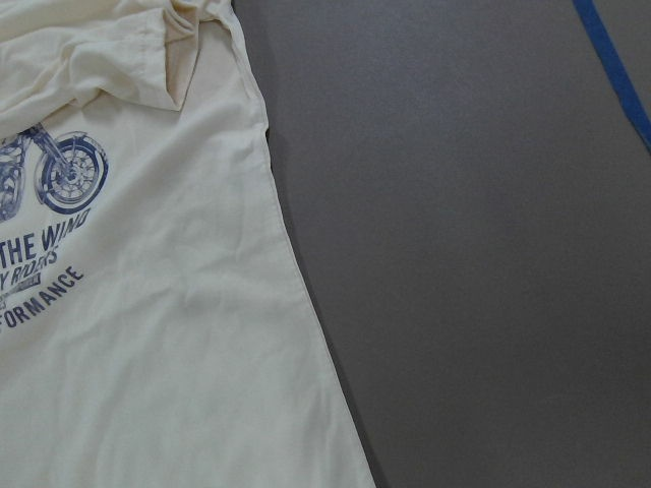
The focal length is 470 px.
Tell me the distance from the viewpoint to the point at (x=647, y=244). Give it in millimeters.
~241 millimeters
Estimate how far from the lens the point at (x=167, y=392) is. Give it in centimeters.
~26.7 centimeters
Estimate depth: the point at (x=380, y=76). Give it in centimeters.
~28.3 centimeters
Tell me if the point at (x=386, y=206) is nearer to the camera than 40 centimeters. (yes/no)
yes
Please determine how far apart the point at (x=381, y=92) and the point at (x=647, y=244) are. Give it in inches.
~6.5 inches
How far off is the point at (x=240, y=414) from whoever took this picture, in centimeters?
~25.8 centimeters
